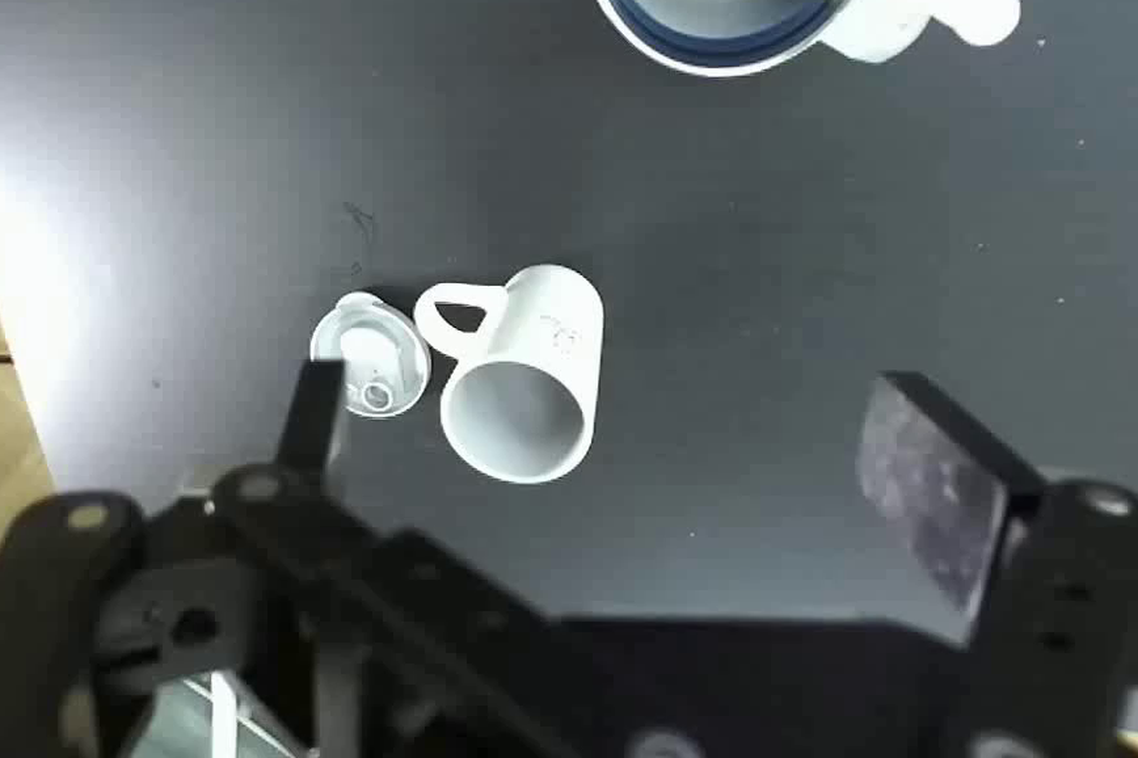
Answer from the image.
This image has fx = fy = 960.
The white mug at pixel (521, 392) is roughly 8.9 cm across.
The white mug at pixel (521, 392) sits 58.5 cm from the camera.
